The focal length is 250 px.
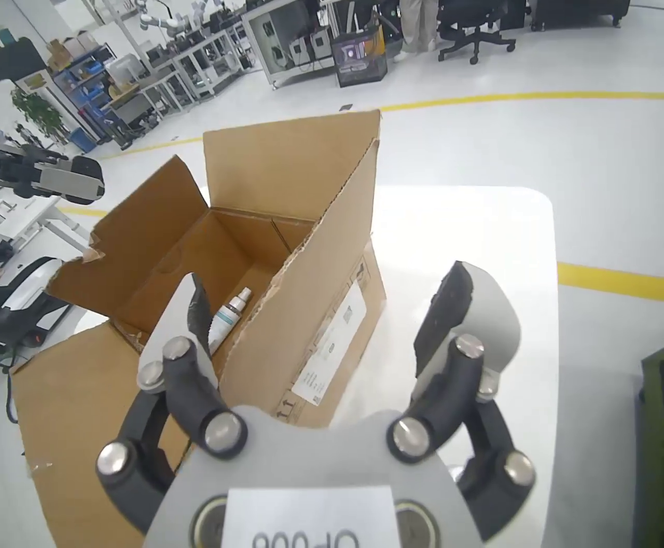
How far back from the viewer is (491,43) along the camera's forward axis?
7.340 feet

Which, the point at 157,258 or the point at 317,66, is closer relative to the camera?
the point at 157,258

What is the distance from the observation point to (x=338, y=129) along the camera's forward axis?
0.271m

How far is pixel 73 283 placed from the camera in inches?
11.38

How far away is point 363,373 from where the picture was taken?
1.125 ft

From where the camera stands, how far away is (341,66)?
2.499 meters

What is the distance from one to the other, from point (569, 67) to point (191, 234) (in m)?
2.872

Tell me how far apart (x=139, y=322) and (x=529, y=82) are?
8.736 ft

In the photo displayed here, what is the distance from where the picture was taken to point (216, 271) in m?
0.463

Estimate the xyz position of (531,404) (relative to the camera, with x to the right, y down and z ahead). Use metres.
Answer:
(0.235, 0.155, 0.260)

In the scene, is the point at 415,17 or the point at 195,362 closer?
the point at 195,362

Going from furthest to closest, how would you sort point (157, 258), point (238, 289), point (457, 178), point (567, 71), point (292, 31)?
point (292, 31), point (567, 71), point (457, 178), point (238, 289), point (157, 258)

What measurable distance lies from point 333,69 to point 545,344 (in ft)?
12.544

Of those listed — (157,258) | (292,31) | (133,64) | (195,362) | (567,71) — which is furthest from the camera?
(133,64)

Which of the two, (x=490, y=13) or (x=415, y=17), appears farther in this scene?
(x=415, y=17)

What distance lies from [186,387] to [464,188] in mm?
538

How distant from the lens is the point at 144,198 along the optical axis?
34.0 cm

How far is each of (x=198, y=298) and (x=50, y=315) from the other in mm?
2566

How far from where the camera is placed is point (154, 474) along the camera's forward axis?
62mm

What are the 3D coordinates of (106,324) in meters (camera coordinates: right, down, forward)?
(-0.302, 0.080, 0.335)

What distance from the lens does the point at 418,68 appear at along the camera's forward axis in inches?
92.71

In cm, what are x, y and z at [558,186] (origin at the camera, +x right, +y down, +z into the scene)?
(112.7, -38.5, 109.3)

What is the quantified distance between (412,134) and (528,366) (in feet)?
5.980
